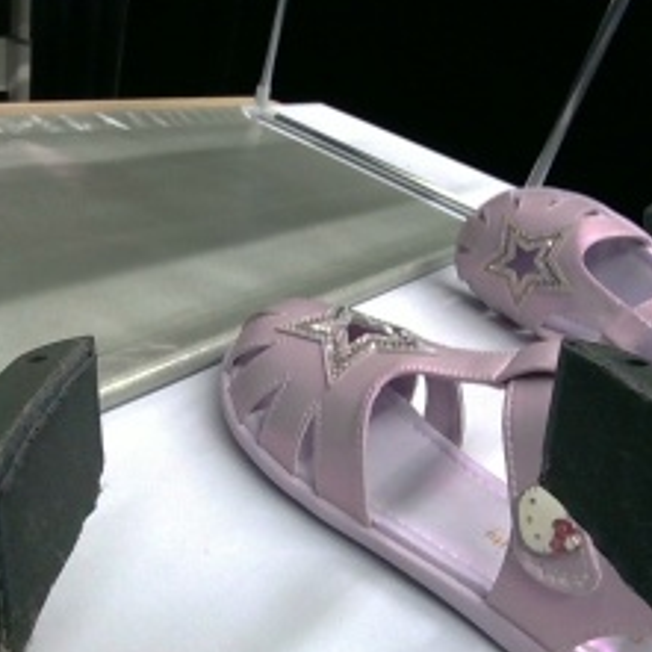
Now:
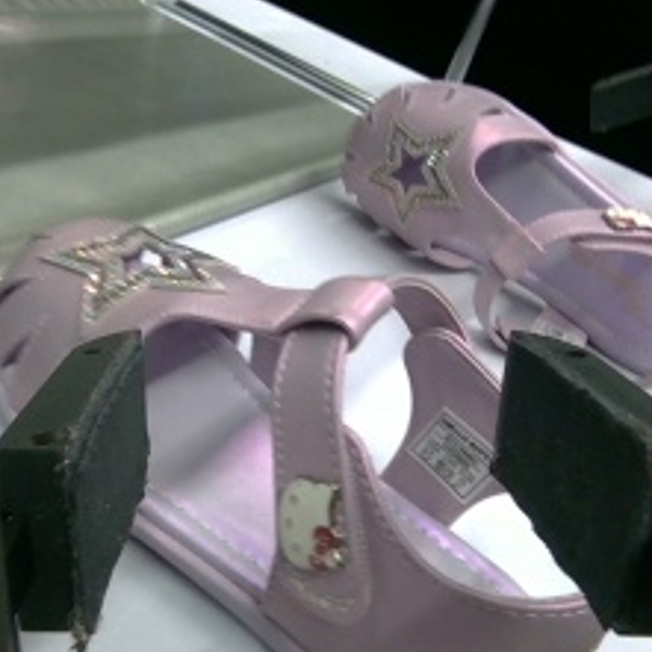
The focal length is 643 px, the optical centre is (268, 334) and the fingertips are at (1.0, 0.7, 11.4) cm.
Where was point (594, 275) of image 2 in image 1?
out of view
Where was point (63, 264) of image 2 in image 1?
[299, 333]
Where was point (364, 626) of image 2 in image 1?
[593, 599]
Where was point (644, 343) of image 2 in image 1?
out of view
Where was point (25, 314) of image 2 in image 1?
[272, 371]
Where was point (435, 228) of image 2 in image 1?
[547, 309]
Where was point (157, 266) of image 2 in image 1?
[377, 335]
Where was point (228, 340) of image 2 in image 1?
[403, 398]
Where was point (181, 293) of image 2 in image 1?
[401, 355]
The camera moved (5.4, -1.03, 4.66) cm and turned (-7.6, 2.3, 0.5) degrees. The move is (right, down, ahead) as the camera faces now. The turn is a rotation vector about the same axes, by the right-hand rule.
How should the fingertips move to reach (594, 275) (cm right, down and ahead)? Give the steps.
Match in image 1: out of view, so can't triangulate
Depth ≈ 25.1 cm
Right of the camera = (x - centre x) * depth / focal length = (594 - 268) * 25.1 / 643 = 12.7 cm
Down from the camera = (y - centre y) * depth / focal length = (275 - 334) * 25.1 / 643 = -2.3 cm
From the fingertips = (right, down, depth) - fingertips = (12.7, -2.3, 25.1) - (1.0, 0.7, 11.4) = (11.7, -3.0, 13.7) cm
Between the fingers? no
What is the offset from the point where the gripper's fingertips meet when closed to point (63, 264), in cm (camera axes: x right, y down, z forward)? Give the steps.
Match in image 1: (299, 333)
Lens distortion: small
Without the rotation = (299, 333) rotated by (7.6, -2.3, -0.5) degrees = (273, 247)
Parallax in x = 273 - 63 = 210 px
Pixels from centre = 273 - 268 = 5 px
Depth = (focal length * move right - pixels from centre * move ahead) / parallax = (643 * 5.4 - 5 * 4.66) / 210 = (3472.2 - 23.3) / 210 = 3448.9 / 210 = 16.4 cm
Right of the camera = (x - centre x) * depth / focal length = (63 - 268) * 16.4 / 643 = -5.2 cm
Down from the camera = (y - centre y) * depth / focal length = (264 - 334) * 16.4 / 643 = -1.8 cm
From the fingertips = (right, down, depth) - fingertips = (-5.2, -1.8, 16.4) - (1.0, 0.7, 11.4) = (-6.2, -2.5, 5.0) cm
Between the fingers? no
